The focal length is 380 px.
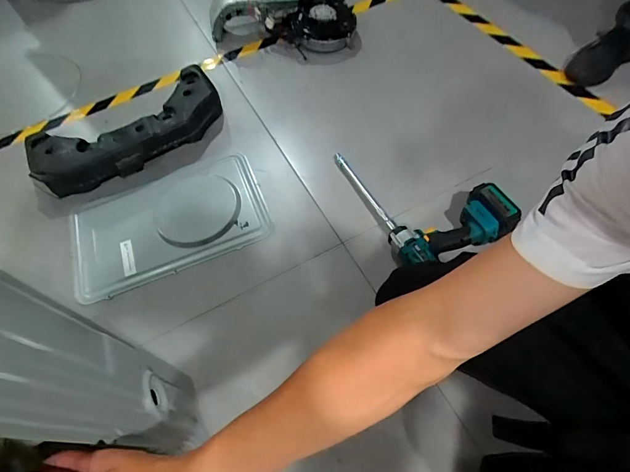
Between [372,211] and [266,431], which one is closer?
[266,431]

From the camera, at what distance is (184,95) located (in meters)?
1.016

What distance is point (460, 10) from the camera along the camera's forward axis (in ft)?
3.825

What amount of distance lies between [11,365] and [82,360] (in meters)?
0.075

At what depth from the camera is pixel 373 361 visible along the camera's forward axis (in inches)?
11.77

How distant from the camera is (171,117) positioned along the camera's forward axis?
0.980 m

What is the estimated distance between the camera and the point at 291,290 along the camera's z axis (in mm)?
774

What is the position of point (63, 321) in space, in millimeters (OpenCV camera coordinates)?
(-219, 74, 330)

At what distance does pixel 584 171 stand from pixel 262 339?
0.637m

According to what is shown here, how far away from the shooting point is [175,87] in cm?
104.0

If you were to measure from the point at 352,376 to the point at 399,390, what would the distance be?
4.0 cm

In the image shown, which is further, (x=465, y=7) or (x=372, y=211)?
(x=465, y=7)

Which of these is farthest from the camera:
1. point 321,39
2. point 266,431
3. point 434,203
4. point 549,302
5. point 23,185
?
point 321,39

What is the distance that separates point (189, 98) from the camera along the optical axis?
101.2cm

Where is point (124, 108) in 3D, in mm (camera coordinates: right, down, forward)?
(-543, -362, 1077)

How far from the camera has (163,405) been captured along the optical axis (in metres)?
0.452

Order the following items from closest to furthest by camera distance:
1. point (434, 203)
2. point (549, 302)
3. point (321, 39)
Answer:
point (549, 302)
point (434, 203)
point (321, 39)

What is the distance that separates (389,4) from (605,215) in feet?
4.227

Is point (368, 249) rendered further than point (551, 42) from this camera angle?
No

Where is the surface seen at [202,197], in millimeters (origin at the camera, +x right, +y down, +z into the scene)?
(-282, -97, 950)

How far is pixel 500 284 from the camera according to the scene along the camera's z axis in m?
0.269

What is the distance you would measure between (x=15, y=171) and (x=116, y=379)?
2.913 ft

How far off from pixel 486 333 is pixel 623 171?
0.134m
